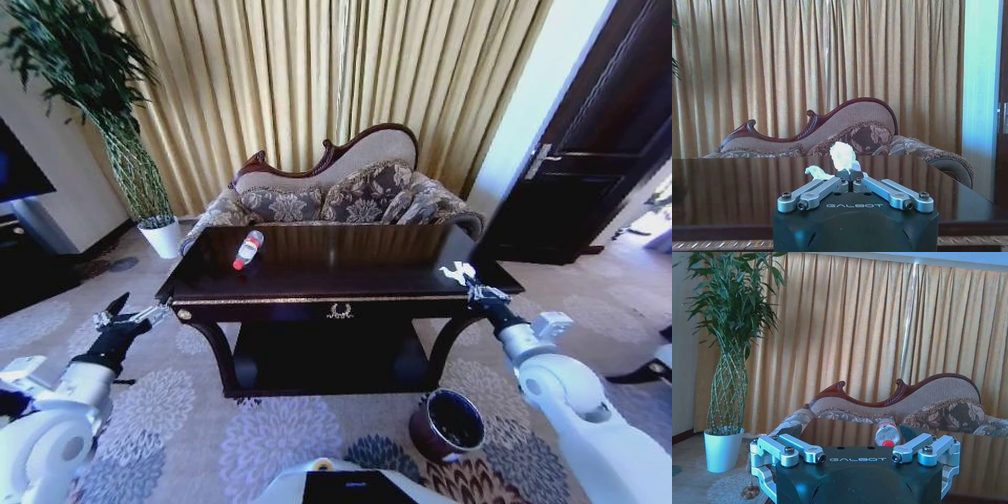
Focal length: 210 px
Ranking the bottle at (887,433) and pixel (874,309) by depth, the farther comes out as pixel (874,309).
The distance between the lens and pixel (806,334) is 253 cm.
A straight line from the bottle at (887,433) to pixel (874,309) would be 220 cm long.
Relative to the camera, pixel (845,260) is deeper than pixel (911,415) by 68 cm.
